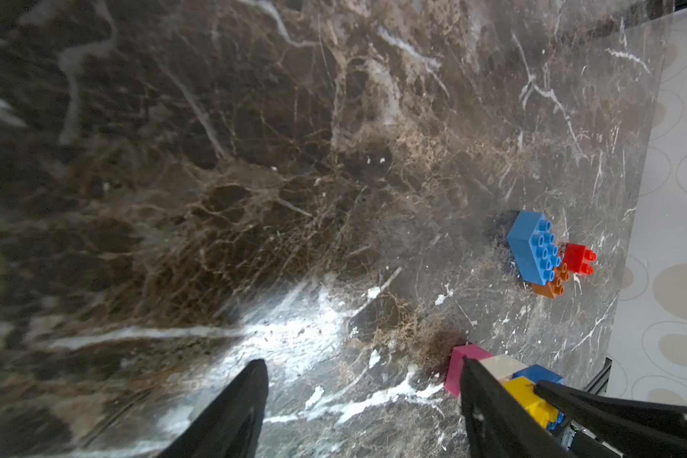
Question: how far left or right do the fingers have to go to be in line with the red brick at column 578, row 257
A rough figure will do.
Answer: Right: 260mm.

Question: What is the current distance between the fingertips and the white brick at column 503, row 362? A rough figure will do.
Answer: Approximately 151mm.

Question: Operator question: is the orange brick at column 552, row 285 on the right of the gripper? Yes or no?
Answer: Yes.

Question: How far forward along the tool axis does the orange brick at column 552, row 285 sit relative to the gripper's fingertips? A rough figure will do.
Answer: Approximately 144mm.

